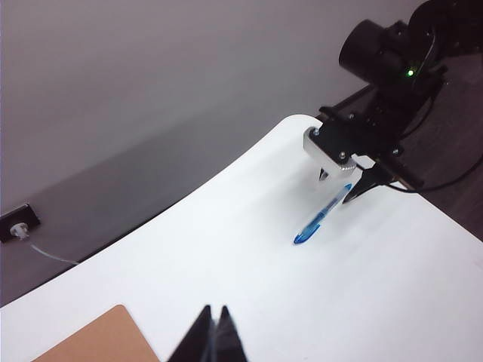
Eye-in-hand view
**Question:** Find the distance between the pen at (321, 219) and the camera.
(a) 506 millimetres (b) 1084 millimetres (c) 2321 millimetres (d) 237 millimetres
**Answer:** a

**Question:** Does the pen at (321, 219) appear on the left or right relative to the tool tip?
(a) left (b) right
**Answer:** b

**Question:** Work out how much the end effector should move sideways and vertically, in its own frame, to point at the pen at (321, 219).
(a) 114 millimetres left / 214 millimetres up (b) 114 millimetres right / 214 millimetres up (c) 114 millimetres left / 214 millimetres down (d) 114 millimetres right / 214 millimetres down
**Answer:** d

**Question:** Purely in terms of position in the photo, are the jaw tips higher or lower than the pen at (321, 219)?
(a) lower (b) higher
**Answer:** a

